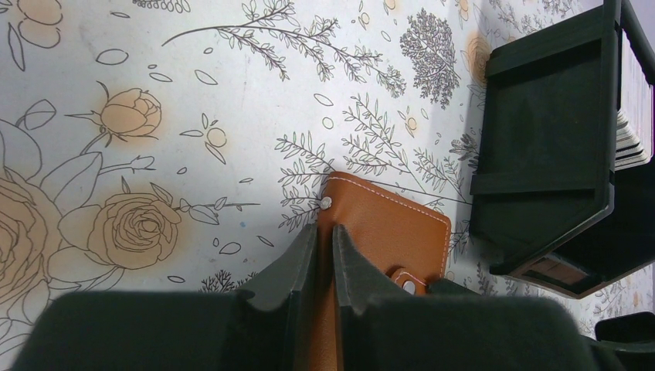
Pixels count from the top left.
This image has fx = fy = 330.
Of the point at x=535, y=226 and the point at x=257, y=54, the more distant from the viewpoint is the point at x=535, y=226.
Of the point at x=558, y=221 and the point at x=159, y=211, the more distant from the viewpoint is the point at x=558, y=221.
